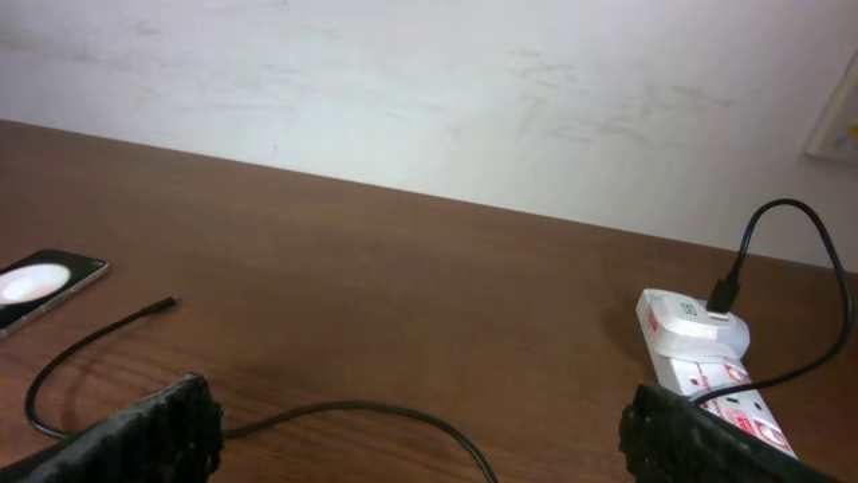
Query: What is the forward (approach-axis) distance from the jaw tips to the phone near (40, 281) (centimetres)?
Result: 24.5
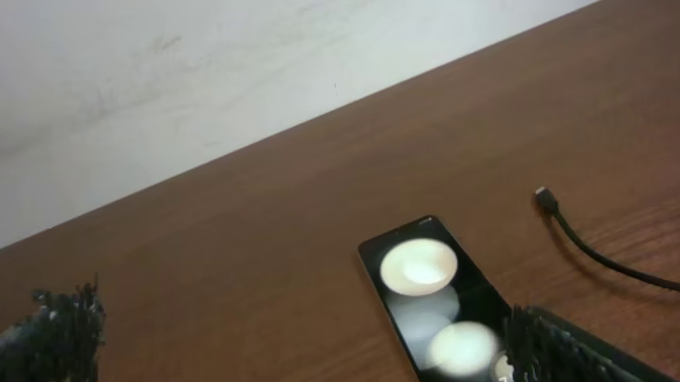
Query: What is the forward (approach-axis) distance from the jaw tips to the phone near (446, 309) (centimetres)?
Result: 14.6
